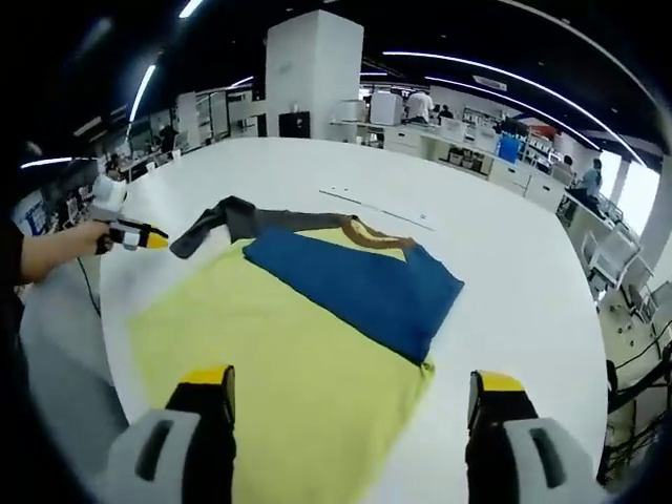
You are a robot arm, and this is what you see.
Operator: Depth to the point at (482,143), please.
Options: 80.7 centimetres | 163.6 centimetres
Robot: 163.6 centimetres
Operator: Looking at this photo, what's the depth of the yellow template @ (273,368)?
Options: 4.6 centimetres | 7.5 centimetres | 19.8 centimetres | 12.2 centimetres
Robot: 19.8 centimetres
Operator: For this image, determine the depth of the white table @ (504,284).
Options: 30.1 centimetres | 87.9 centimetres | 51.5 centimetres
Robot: 30.1 centimetres
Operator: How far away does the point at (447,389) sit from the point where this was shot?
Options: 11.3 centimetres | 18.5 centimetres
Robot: 18.5 centimetres
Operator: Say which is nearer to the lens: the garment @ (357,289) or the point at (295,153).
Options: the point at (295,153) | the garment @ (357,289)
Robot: the garment @ (357,289)
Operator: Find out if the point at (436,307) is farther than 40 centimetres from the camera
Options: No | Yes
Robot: No
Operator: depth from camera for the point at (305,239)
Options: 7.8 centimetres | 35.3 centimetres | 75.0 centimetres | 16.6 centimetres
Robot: 35.3 centimetres
